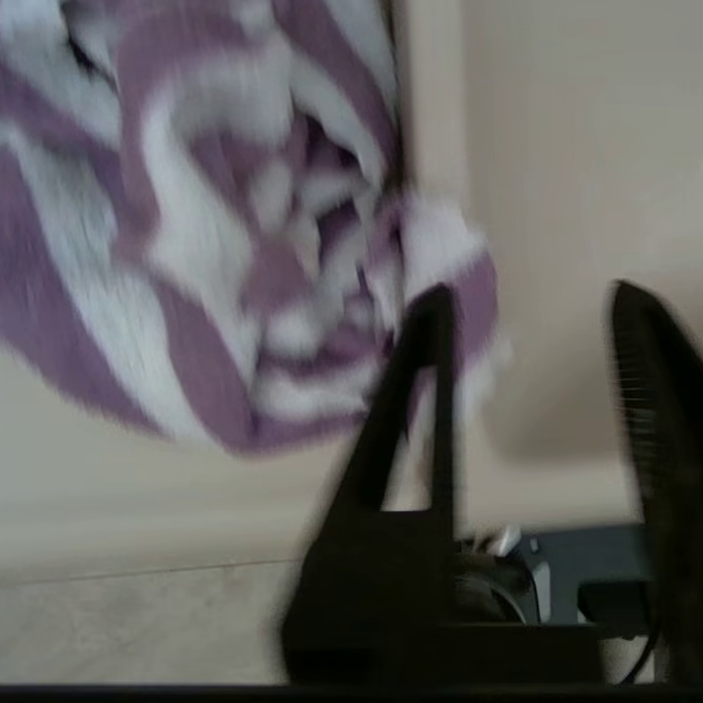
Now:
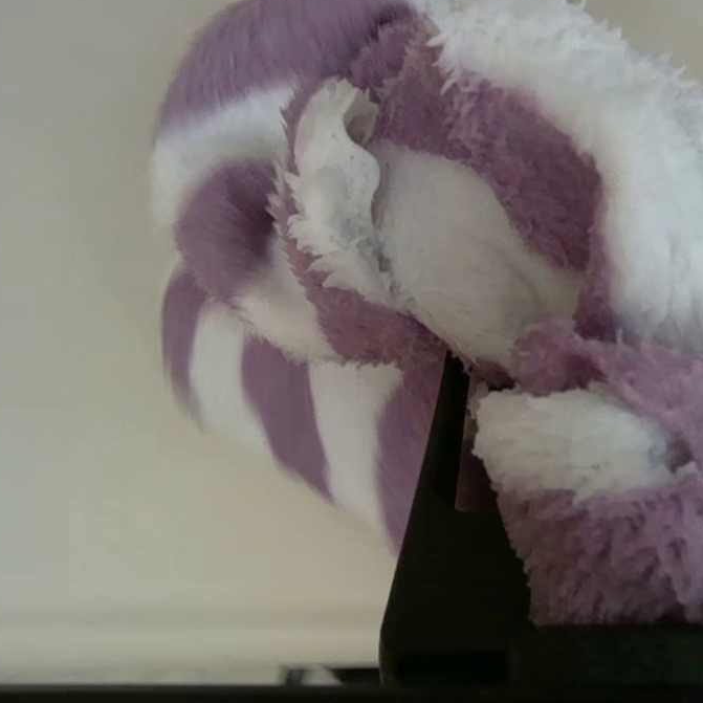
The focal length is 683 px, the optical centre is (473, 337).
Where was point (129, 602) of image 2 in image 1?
[73, 496]
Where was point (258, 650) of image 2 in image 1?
[220, 537]
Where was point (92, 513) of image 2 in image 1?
[16, 404]
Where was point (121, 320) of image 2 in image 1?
hidden
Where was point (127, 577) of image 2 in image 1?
[66, 470]
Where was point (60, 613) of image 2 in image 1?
[4, 512]
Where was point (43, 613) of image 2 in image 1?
out of view
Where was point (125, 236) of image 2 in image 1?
out of view
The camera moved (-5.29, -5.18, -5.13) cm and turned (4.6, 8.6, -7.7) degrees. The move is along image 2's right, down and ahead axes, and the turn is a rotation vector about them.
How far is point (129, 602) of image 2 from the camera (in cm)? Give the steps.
In image 1: (73, 496)
Lens distortion: small
Without the rotation = (73, 496) rotated by (-4.6, -8.6, 7.7) degrees = (-115, 506)
Parallax in x = -115 − 129 = -244 px
Pixels from centre = -115 − 473 = -588 px
Depth = (focal length × move right − pixels from centre × move ahead) ÷ parallax = (683 × (-5.29) − (-588) × (-5.13)) ÷ (-244) = (-3613.07 − 3016.44) ÷ (-244) = -6629.51 ÷ (-244) = 27.2 cm
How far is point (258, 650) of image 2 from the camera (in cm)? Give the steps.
In image 1: (220, 537)
Lens distortion: small
Without the rotation = (220, 537) rotated by (-4.6, -8.6, 7.7) degrees = (55, 569)
Parallax in x = 55 − 258 = -203 px
Pixels from centre = 55 − 473 = -418 px
Depth = (focal length × move right − pixels from centre × move ahead) ÷ parallax = (683 × (-5.29) − (-418) × (-5.13)) ÷ (-203) = (-3613.07 − 2144.34) ÷ (-203) = -5757.41 ÷ (-203) = 28.4 cm
